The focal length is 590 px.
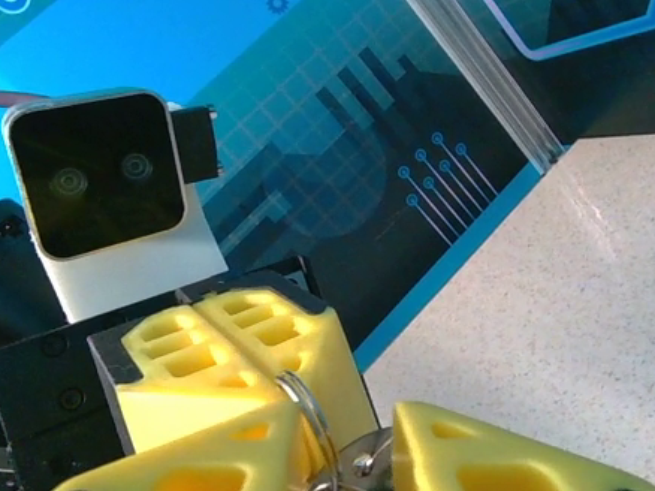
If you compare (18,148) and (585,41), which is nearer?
(18,148)

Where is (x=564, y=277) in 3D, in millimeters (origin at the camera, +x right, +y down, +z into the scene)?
(258, 35, 634)

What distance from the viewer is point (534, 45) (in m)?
0.76

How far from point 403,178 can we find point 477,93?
0.583ft

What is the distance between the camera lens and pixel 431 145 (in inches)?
33.99

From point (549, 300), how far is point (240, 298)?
0.54 metres

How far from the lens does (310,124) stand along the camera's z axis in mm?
806

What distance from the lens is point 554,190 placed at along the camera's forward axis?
78.1cm

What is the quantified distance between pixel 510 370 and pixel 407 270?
0.31 m

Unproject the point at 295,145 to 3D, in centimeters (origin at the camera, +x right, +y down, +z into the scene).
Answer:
(-4.4, -13.8, 80.4)

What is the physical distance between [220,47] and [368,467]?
736 mm

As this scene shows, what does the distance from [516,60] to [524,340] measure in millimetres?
425

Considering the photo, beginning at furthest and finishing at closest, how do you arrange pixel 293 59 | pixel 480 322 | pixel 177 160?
pixel 293 59 > pixel 480 322 > pixel 177 160

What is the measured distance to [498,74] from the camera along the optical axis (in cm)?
85.1

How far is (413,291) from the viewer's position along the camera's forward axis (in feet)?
2.86

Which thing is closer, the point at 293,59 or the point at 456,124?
the point at 293,59

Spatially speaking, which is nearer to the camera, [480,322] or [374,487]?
[374,487]

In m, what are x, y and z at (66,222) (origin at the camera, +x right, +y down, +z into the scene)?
(-0.071, -0.006, 0.160)

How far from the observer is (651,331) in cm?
49.8

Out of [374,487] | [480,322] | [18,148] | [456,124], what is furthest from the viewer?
[456,124]

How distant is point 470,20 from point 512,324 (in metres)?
0.45

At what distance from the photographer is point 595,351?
1.725 ft

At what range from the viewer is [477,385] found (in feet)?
1.99
